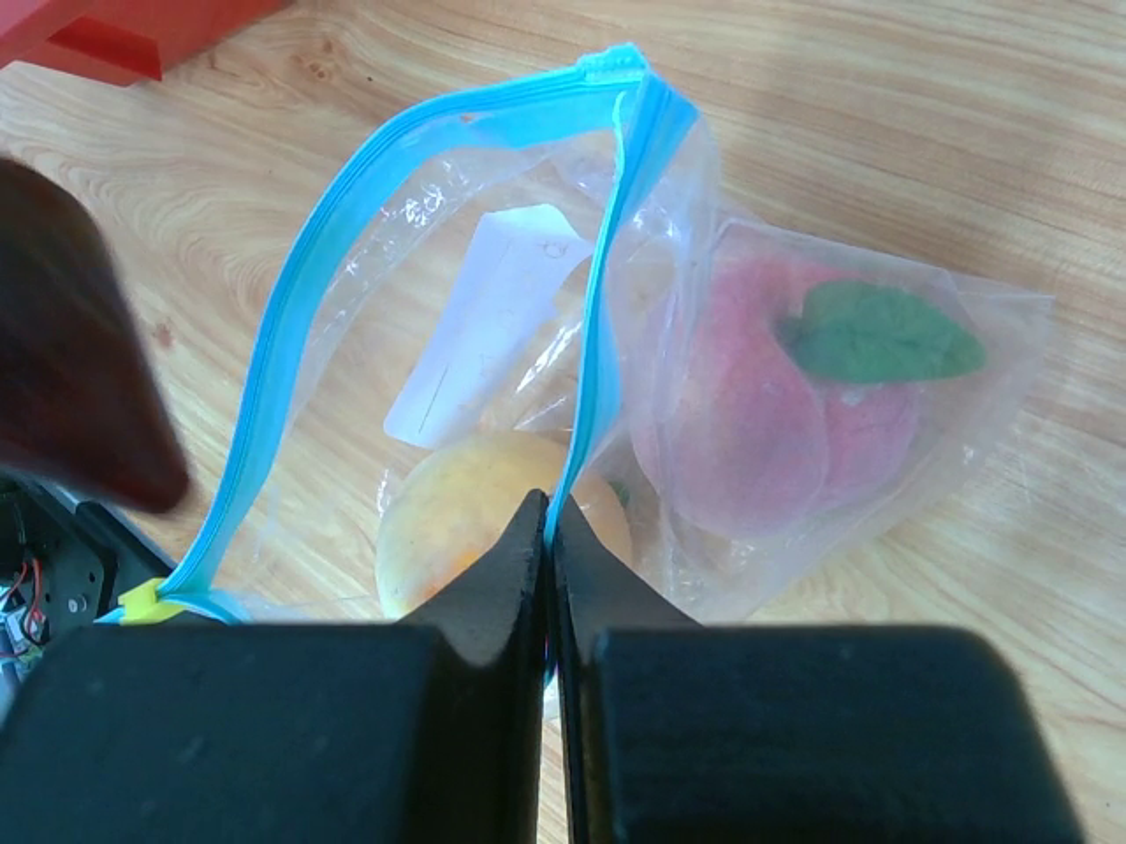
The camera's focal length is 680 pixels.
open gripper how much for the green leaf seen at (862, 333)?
28 mm
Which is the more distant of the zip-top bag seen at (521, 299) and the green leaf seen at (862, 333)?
the zip-top bag
